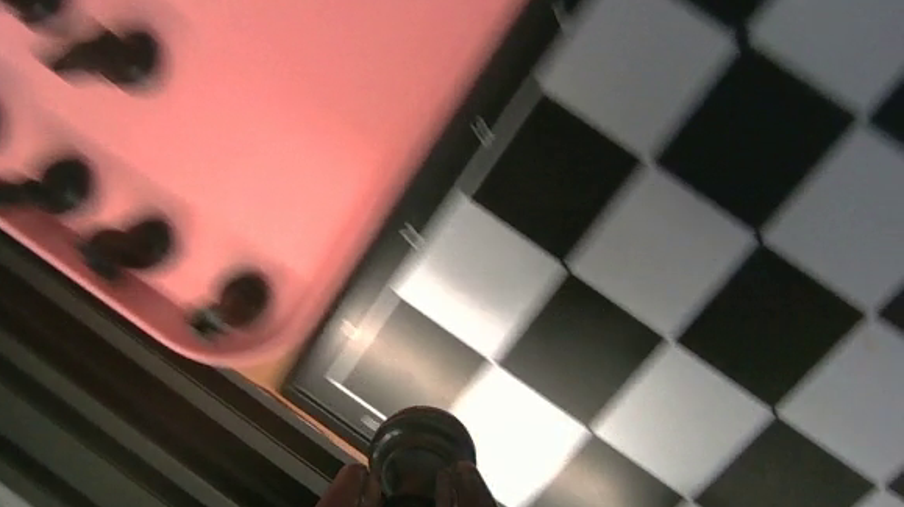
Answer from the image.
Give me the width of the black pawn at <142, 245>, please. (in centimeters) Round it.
1 cm

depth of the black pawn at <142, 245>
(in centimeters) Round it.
18 cm

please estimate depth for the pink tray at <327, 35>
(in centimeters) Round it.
17 cm

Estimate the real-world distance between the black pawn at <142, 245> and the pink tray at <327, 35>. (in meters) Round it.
0.08 m

